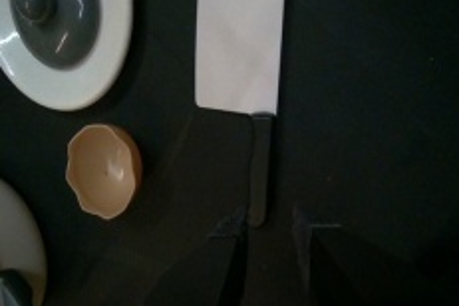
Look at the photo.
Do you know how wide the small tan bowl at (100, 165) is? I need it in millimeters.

The real-world width of the small tan bowl at (100, 165) is close to 45 mm.

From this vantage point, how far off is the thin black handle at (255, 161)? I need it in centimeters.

In camera coordinates, the thin black handle at (255, 161) has a depth of 20.3 cm.

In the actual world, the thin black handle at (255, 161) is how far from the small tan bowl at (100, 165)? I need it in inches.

The distance separating the thin black handle at (255, 161) and the small tan bowl at (100, 165) is roughly 3.9 in.

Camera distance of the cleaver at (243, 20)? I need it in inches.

The cleaver at (243, 20) has a depth from the camera of 7.5 in.

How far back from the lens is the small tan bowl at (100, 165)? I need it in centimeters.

Relative to the camera, the small tan bowl at (100, 165) sits at a depth of 19.9 cm.

